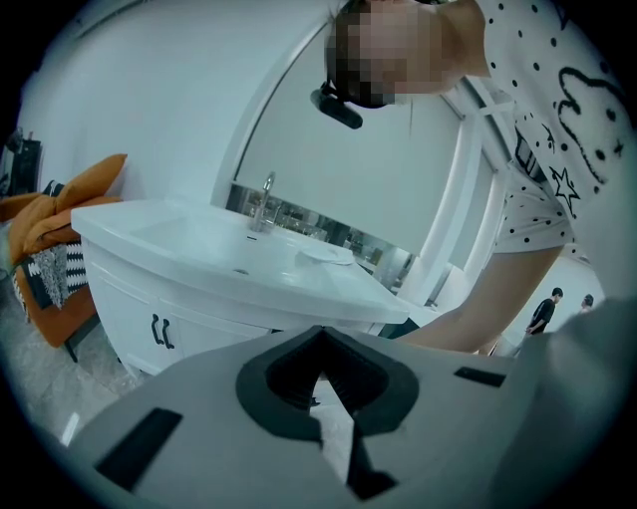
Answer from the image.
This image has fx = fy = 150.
How far off is the sink at (230, 249) from whoever took this picture? [centimeters] Just the number. -> 53.0
In this picture, how far from the camera is the surface at (319, 161)? [centimeters] Just the number. -> 79.4
Is the surface at (450, 201) less than 200 cm from the camera? Yes or no? -> Yes
Range to the surface at (297, 217)? [centimeters] Just the number. -> 110.7
If I'm looking through this camera, how far away is the surface at (253, 268)? [centimeters] Just the number. -> 56.1
Say whether the surface at (321, 185) is located less than 100 cm from the camera that shot this. Yes or no? -> Yes
